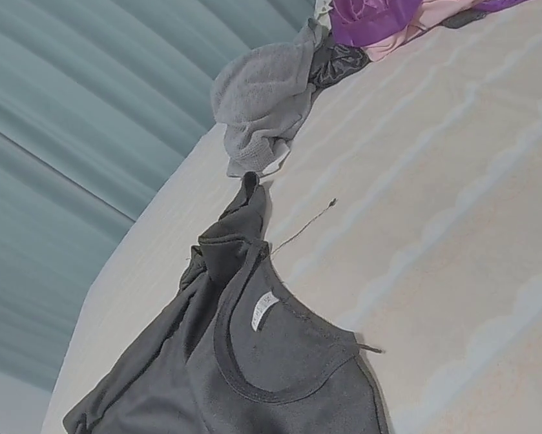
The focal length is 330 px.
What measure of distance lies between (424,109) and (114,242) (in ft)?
5.844

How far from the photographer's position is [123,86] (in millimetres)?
1484

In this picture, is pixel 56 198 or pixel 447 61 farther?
pixel 56 198

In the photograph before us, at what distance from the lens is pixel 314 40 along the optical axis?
54.3 centimetres

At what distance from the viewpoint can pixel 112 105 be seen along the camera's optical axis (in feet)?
4.941

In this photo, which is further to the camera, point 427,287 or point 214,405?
point 214,405

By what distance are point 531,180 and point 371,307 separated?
0.116 m

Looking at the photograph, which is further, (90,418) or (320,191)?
(90,418)

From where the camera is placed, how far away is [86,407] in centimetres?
41.5

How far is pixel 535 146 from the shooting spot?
0.550 ft

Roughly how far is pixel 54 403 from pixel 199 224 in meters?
0.802

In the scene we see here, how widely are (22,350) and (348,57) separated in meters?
2.571

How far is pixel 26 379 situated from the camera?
203.8cm

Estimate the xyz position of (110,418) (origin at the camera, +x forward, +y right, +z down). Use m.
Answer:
(0.371, -0.226, 0.251)

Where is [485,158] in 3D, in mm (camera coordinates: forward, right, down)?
(192, 132, -44)

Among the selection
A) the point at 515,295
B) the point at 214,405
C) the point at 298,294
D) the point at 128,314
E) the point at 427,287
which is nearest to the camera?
the point at 515,295

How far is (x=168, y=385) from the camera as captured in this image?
302 millimetres

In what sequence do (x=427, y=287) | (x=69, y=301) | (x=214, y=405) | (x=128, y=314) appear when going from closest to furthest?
1. (x=427, y=287)
2. (x=214, y=405)
3. (x=128, y=314)
4. (x=69, y=301)

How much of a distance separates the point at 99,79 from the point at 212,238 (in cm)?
148.8

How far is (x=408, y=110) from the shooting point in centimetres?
30.2

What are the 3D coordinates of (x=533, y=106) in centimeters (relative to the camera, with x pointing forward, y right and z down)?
(18.9, 16.8, -8.7)

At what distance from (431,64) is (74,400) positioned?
84.7 centimetres

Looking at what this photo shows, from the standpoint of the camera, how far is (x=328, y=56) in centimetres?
52.5
